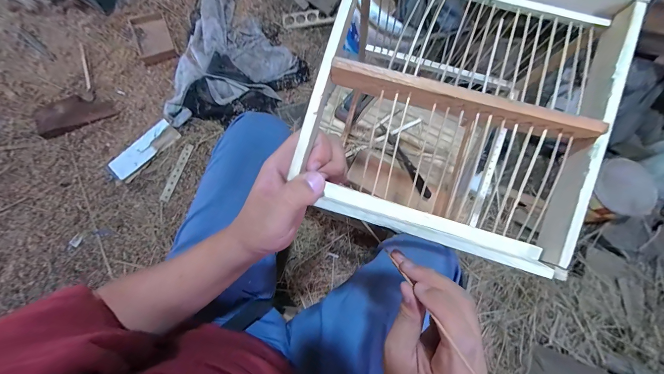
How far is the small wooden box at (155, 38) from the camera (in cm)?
96.4
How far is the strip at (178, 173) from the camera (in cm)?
90.1
